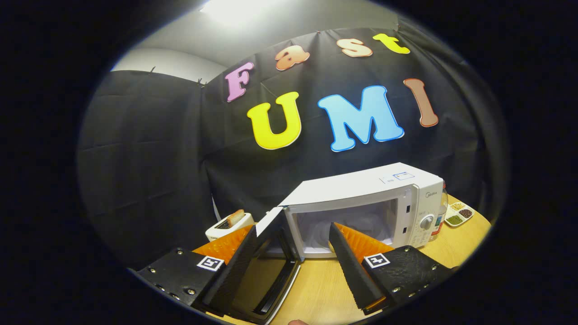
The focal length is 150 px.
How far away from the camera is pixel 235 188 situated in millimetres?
855

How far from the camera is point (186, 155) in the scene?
781mm

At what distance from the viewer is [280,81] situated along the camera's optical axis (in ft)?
2.28

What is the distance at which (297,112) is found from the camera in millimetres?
684

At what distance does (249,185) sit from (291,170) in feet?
0.90

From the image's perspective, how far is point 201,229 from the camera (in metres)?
0.76

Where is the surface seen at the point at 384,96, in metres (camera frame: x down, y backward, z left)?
(-0.385, -0.510, -0.427)

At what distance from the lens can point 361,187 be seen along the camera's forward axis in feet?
1.06

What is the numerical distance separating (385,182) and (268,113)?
677 millimetres

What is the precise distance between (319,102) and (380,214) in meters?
0.62

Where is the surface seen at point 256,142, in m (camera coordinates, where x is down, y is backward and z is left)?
(-0.163, -0.779, 0.199)

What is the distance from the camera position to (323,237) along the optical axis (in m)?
0.41

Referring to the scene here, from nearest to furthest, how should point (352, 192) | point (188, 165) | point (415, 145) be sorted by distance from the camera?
point (352, 192), point (415, 145), point (188, 165)

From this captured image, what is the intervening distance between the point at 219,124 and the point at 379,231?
1067 mm

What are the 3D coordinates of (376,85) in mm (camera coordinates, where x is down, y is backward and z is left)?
(-457, -513, -398)

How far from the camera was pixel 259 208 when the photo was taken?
2.693ft

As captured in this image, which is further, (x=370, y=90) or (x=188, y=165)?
(x=188, y=165)

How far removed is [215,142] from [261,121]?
370 millimetres

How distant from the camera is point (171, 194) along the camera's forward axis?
2.109ft

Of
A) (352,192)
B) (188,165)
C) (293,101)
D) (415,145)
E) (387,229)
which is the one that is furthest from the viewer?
(188,165)

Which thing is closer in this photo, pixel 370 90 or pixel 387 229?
pixel 387 229

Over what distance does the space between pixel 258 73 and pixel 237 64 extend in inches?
11.39
